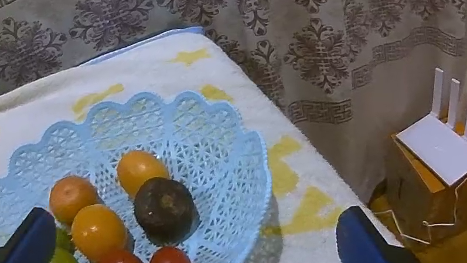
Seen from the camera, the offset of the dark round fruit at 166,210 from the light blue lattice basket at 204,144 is 25 mm left, 38 mm down and 40 mm back.
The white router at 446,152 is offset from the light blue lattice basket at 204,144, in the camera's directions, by 621 mm right, 77 mm down and 476 mm forward.
